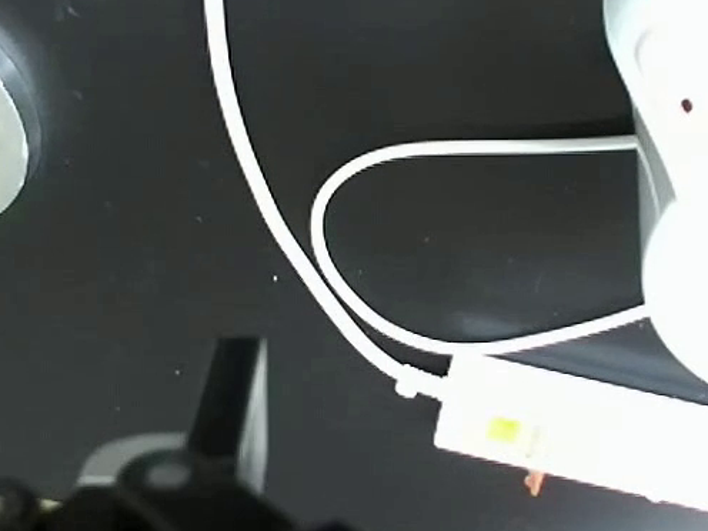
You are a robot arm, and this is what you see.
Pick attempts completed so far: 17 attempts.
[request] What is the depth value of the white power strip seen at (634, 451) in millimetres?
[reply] 655
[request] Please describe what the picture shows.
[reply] The picture shows a dark surface with white cables, a white power strip and a rounded white object on the right, with part of a dark gripper at the lower left.
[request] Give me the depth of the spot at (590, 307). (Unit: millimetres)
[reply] 608
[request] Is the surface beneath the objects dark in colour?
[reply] Yes, it is dark.
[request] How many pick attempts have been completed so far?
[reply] A total of 17 pick attempts have been completed so far.
